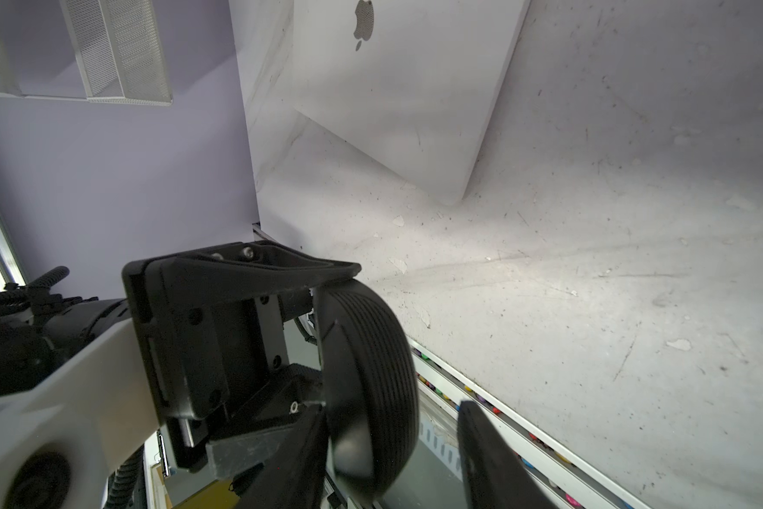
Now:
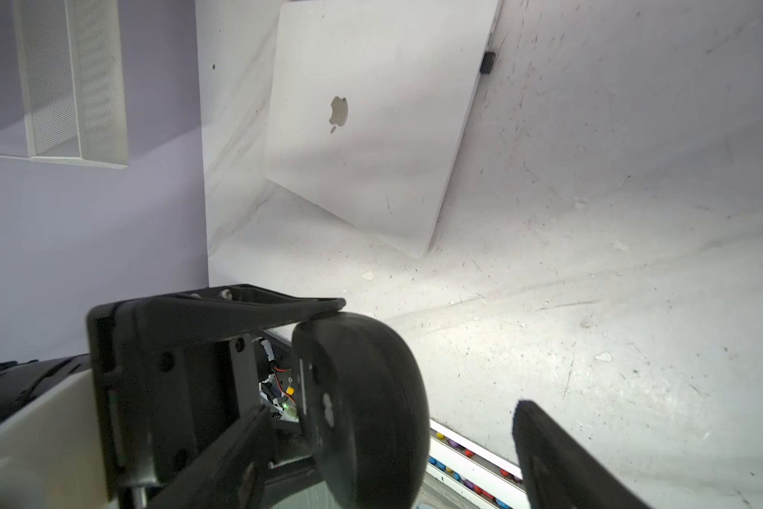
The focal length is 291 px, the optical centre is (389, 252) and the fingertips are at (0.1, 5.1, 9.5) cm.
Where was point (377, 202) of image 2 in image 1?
[407, 137]
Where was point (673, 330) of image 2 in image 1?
out of view
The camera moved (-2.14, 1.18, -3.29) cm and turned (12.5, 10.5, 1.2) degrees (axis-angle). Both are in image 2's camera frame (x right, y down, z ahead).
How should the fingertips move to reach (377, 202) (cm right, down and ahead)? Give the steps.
Match in image 1: (407, 137)
Lens distortion: small
Corrected for the turn = (407, 137) rotated by (-12.5, -10.5, -1.2) degrees = (352, 205)
Shift in x = 352 − 377 = -25 px
Pixels from centre = 352 − 389 = -37 px
Depth = (focal length × move right − pixels from centre × move ahead) / shift = (291 × (-2.14) − (-37) × (-3.29)) / (-25) = (-622.74 − 121.73) / (-25) = -744.47 / (-25) = 29.8 cm
Right of the camera ≈ -1.2 cm
Down from the camera ≈ -4.8 cm
From the fingertips = (right, down, depth) − fingertips = (-1.2, -4.8, 29.8) − (0.1, 5.1, 9.5) = (-1.3, -9.9, 20.3) cm
Between the fingers? no
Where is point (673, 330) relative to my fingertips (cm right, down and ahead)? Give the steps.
Match in image 1: out of view, so can't triangulate
Depth by eye ≈ 18.2 cm
Right of the camera ≈ 17.8 cm
Down from the camera ≈ 4.6 cm
From the fingertips = (right, down, depth) − fingertips = (17.8, 4.6, 18.2) − (0.1, 5.1, 9.5) = (17.7, -0.5, 8.7) cm
Between the fingers? no
